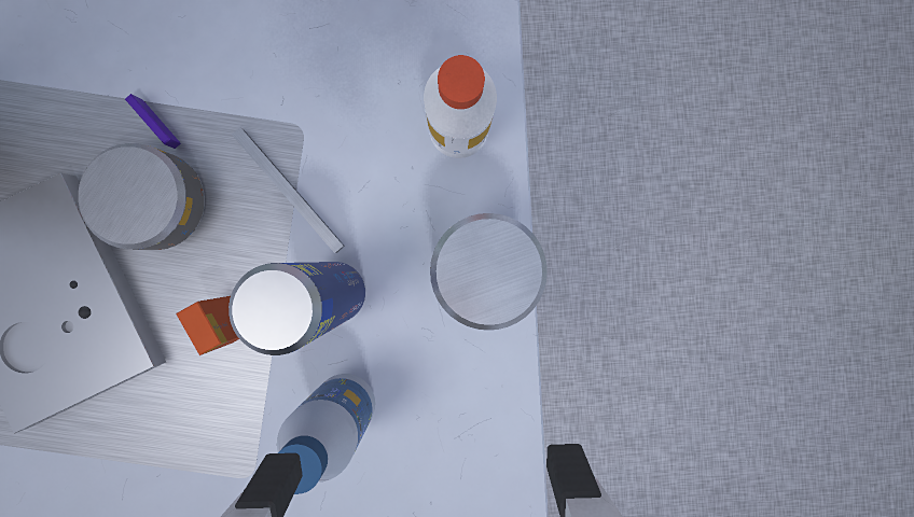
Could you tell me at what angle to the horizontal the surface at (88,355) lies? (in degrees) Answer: 0°.
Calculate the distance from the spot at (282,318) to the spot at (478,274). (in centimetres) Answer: 11.6 cm.
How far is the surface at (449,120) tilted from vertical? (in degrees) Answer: 32°.
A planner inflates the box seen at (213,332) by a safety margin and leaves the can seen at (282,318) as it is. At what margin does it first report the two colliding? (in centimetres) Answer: 5.4 cm.
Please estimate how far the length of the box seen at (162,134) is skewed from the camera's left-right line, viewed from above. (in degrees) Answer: 49°.
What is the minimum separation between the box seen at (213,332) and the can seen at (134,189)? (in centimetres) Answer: 6.0 cm.
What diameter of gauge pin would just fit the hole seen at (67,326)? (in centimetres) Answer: 1.0 cm.
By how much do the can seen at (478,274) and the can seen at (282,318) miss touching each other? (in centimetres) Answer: 6.2 cm.
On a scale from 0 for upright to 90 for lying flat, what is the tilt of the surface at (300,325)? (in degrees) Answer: 90°.
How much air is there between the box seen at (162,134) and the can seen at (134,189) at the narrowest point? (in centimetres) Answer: 0.5 cm.
